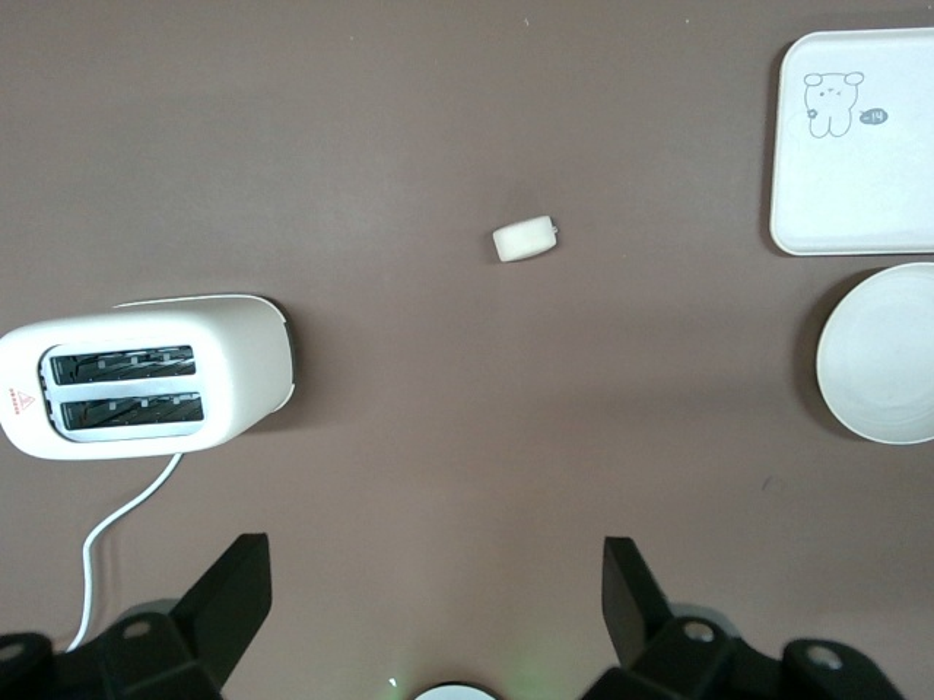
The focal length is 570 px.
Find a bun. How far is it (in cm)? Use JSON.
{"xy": [526, 238], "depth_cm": 59.1}
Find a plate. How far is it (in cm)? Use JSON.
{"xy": [879, 355], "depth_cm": 62.5}
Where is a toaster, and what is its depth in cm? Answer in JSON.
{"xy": [143, 378], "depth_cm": 51.4}
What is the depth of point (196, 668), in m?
0.087
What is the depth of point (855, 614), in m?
0.684
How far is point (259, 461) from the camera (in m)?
0.668
